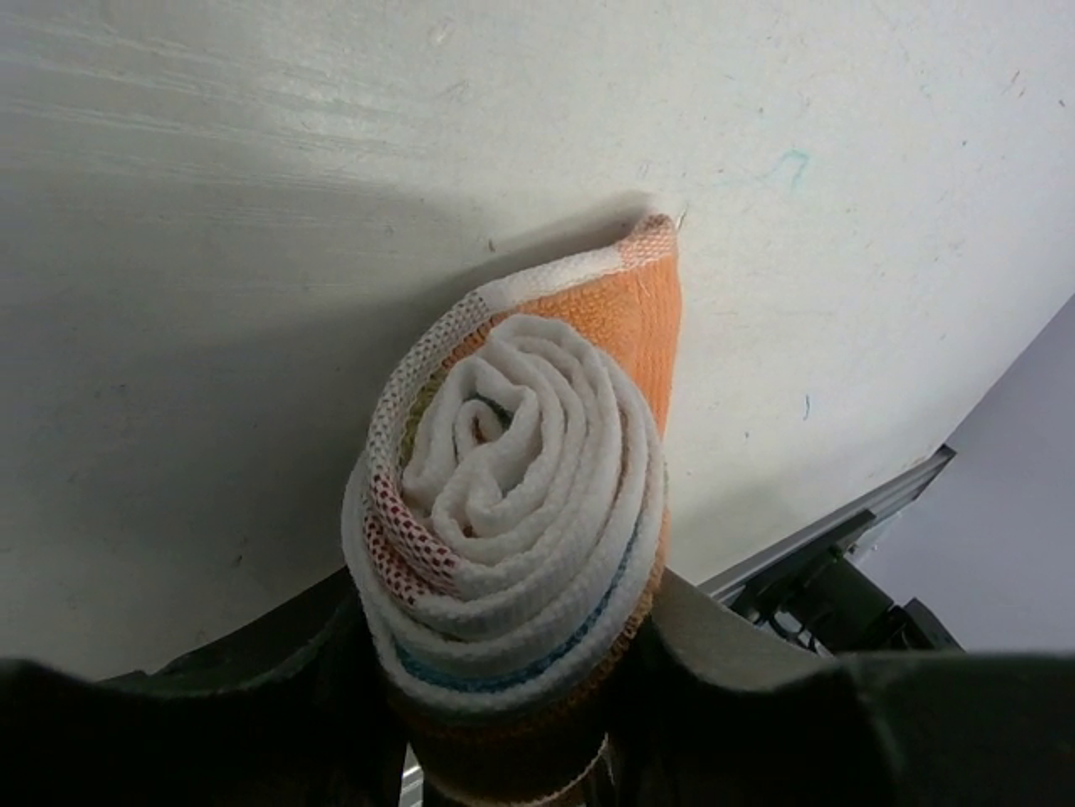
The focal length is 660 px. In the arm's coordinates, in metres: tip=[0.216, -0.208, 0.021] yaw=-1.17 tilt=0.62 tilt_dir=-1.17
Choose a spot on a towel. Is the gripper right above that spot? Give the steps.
Towel: at (506, 533)
Where the gripper would land: (478, 475)
Error right in the image ~ -0.020 m, after correcting for the viewing angle (in raw pixels, the point is right of the landing spot)
Error up in the image ~ 0.055 m, after correcting for the viewing angle (in raw pixels, the point is below the landing spot)
Image right, in the arm's axes = (cos(yaw), sin(yaw)) = (cos(-1.17), sin(-1.17)) = (0.390, -0.921)
Image up, in the arm's axes = (-sin(yaw), cos(yaw)) = (0.921, 0.390)
Move = error right * image right + error up * image up = -0.020 * (0.390, -0.921) + 0.055 * (0.921, 0.390) = (0.043, 0.040) m
Goal = tip + move = (0.216, -0.208) + (0.043, 0.040) = (0.259, -0.168) m
Distance to move = sqrt(0.043**2 + 0.040**2) = 0.059 m
Lined up (within 0.02 m)? 0.059 >= 0.02, so no
